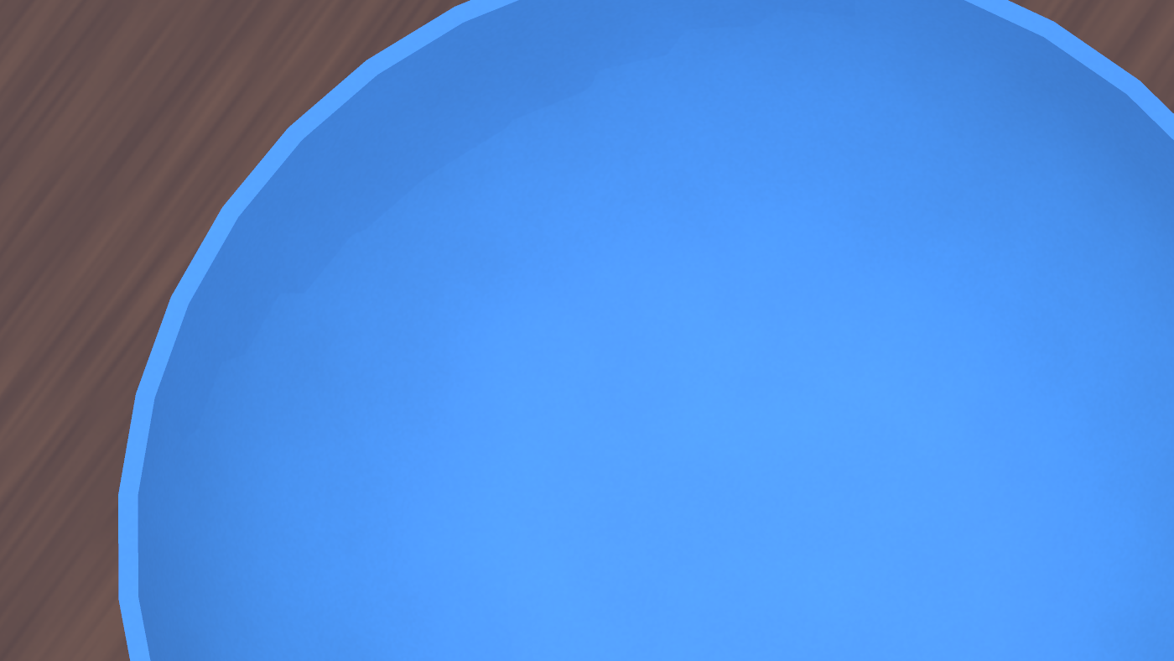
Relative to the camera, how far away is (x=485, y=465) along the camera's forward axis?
2.433 ft

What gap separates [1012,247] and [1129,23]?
2.14 inches

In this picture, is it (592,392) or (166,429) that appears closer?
(166,429)

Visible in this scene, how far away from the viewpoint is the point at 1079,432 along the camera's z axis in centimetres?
73.0

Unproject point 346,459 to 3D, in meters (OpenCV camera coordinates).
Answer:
(-0.039, 0.021, 0.732)

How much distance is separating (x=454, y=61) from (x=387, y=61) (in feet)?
0.041

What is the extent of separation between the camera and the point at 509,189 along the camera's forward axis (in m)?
0.737

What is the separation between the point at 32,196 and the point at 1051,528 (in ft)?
0.589

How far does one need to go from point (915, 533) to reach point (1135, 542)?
0.036 meters

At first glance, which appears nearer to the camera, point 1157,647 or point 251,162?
point 1157,647

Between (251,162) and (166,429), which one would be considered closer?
(166,429)

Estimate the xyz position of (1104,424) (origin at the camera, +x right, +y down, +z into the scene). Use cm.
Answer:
(8.3, 1.5, 72.8)

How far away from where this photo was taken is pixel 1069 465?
731mm

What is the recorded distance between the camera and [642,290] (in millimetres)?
747

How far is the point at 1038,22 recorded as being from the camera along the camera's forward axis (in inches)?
27.75

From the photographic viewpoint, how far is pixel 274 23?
0.773 m

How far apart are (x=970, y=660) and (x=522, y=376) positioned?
8.6cm

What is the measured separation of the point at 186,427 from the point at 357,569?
4.2cm

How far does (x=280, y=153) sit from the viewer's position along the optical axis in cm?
70.6

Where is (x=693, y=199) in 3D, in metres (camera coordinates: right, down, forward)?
(0.017, -0.021, 0.743)

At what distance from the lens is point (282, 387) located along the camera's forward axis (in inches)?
28.48
